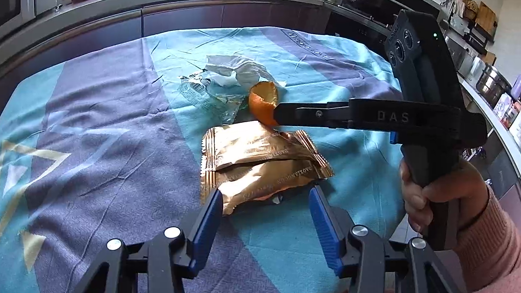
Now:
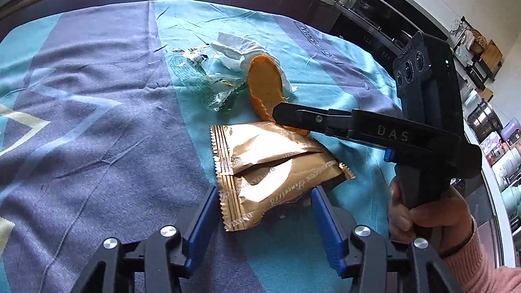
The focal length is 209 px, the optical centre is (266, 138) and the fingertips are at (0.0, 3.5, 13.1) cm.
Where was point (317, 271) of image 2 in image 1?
[317, 253]
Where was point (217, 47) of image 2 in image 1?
[212, 68]
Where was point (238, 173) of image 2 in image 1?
[221, 170]
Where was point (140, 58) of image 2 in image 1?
[140, 90]
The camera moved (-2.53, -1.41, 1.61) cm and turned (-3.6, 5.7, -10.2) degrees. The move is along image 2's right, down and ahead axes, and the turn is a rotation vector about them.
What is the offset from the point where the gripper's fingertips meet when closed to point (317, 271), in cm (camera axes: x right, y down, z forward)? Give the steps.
Same point in image 1: (317, 253)
Lens distortion: too large to triangulate
Depth by eye ≈ 11.6 cm
Right of the camera ≈ 3.4 cm
Down from the camera ≈ 8.9 cm
From the fingertips = (right, down, depth) - fingertips = (3.4, 8.9, 11.6) - (0.0, 3.5, 13.1) = (3.4, 5.4, -1.5) cm
Is that point where the fingertips would close? no
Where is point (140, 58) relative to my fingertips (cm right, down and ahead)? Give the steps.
Same point in image 1: (140, 90)
Lens distortion: too large to triangulate
Depth by eye ≈ 17.3 cm
Right of the camera ≈ -12.8 cm
Down from the camera ≈ -8.1 cm
From the fingertips = (right, down, depth) - fingertips = (-12.8, -8.1, 17.3) - (0.0, 3.5, 13.1) = (-12.8, -11.6, 4.2) cm
Is that point where the fingertips would close? no
